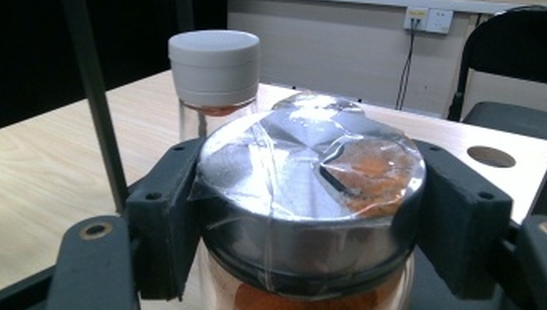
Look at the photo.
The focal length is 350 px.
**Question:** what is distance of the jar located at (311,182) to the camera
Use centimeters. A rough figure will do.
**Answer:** It's about 8 centimeters away.

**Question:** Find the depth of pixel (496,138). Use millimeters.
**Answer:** 491 millimeters, roughly.

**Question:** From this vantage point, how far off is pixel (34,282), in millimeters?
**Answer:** 65 millimeters or so.

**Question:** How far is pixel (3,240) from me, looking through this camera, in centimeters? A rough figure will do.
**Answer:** The depth is 28 centimeters.

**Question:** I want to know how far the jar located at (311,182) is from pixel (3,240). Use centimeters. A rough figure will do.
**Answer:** Best guess: 31 centimeters.

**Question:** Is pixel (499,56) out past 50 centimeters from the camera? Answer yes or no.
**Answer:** Yes

